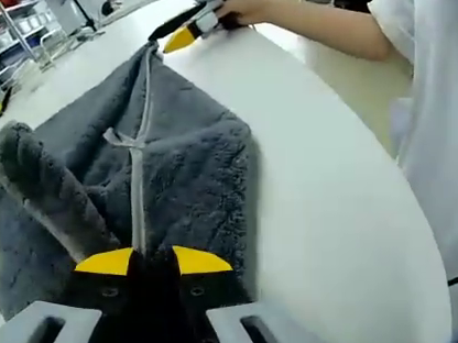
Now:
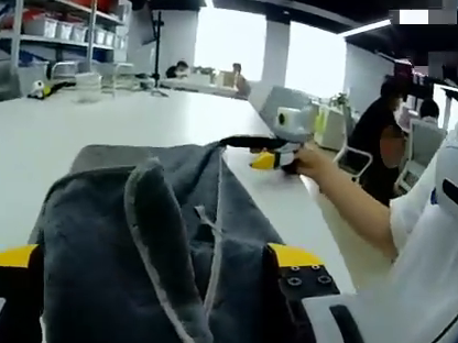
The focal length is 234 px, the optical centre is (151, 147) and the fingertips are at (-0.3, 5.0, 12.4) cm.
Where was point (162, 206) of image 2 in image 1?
[33, 170]
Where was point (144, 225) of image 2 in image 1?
[31, 196]
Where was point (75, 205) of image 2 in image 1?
[1, 204]
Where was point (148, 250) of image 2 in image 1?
[47, 217]
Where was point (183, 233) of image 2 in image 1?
[66, 180]
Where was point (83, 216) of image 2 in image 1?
[7, 211]
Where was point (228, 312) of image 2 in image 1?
[175, 241]
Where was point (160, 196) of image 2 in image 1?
[24, 161]
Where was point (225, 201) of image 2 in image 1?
[158, 102]
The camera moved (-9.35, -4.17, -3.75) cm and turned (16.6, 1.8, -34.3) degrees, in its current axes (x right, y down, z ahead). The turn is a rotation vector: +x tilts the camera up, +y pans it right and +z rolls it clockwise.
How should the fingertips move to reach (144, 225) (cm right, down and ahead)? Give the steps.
Match in image 1: (31, 196)
Lens distortion: too large to triangulate
Depth: about 16.4 cm
Right of the camera: about -0.5 cm
Down from the camera: about 5.8 cm
From the fingertips = (right, down, depth) - fingertips = (-0.5, 5.8, 16.4) - (-0.3, 5.0, 12.4) = (-0.2, 0.8, 4.0) cm
Between the fingers? no
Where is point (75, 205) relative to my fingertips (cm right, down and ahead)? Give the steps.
Match in image 1: (1, 204)
Lens distortion: too large to triangulate
Depth: about 20.1 cm
Right of the camera: about -6.9 cm
Down from the camera: about 5.3 cm
From the fingertips = (right, down, depth) - fingertips = (-6.9, 5.3, 20.1) - (-0.3, 5.0, 12.4) = (-6.6, 0.3, 7.7) cm
Between the fingers? no
